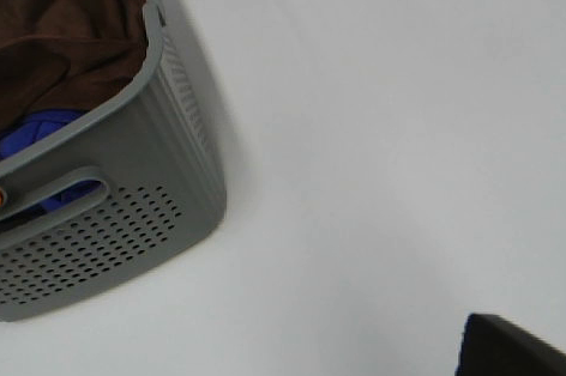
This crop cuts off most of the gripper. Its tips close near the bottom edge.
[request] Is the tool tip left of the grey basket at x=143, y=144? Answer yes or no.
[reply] No.
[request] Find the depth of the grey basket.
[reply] 36.5 centimeters.
